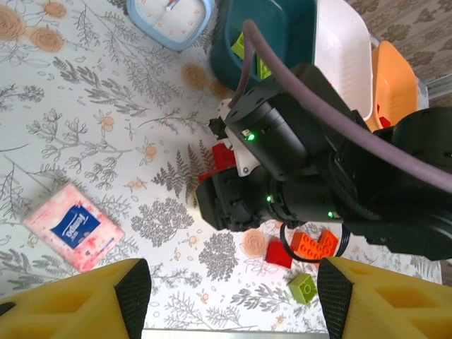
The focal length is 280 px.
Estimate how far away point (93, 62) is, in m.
0.316
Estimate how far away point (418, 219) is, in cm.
14.2
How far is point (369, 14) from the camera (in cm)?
70.8
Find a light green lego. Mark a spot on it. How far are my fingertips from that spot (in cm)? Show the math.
Where the fingertips would meet: at (233, 270), depth ≈ 9.4 cm
Light green lego: at (304, 289), depth ≈ 40.0 cm
Forward = object depth - fingertip depth = 40.0 - 9.4 = 30.6 cm
Right of the fingertips ≈ 10.9 cm
Down from the fingertips ≈ 14.0 cm
Straight-line distance = sqrt(forward^2 + right^2 + down^2) = sqrt(30.6^2 + 10.9^2 + 14.0^2) = 35.4 cm
